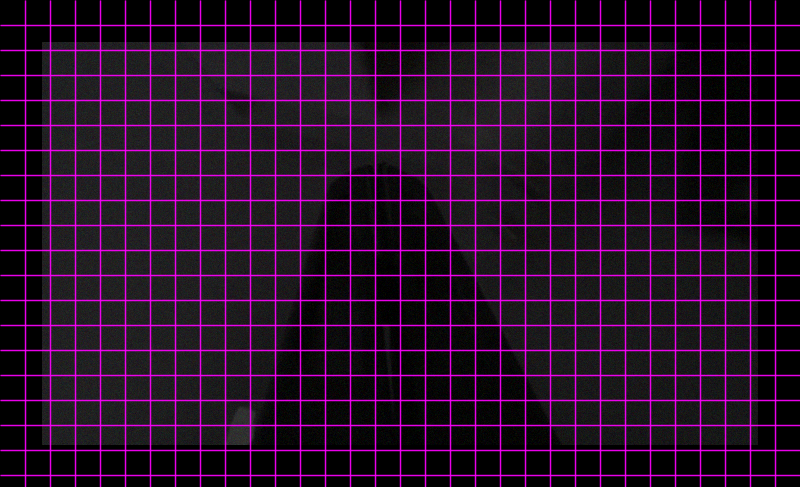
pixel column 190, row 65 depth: 39.6 inches
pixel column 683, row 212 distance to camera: 36.2 inches
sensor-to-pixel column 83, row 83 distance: 40.2 inches
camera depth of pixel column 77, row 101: 40.0 inches
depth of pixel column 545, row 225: 35.8 inches
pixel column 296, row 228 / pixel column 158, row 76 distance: 15.2 inches
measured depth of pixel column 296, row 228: 36.8 inches
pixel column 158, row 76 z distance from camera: 39.8 inches
